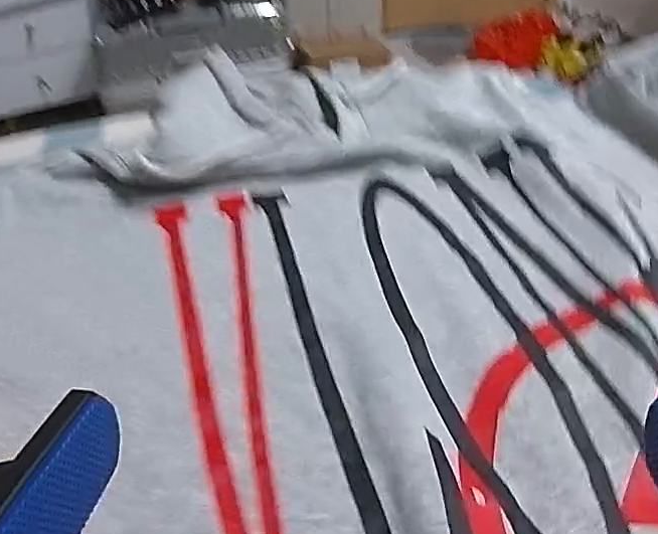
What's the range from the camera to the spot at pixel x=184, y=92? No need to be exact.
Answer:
42cm
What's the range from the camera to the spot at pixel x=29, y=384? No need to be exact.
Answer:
23cm
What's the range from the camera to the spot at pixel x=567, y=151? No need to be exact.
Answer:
37cm
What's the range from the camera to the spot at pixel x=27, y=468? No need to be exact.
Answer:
8cm
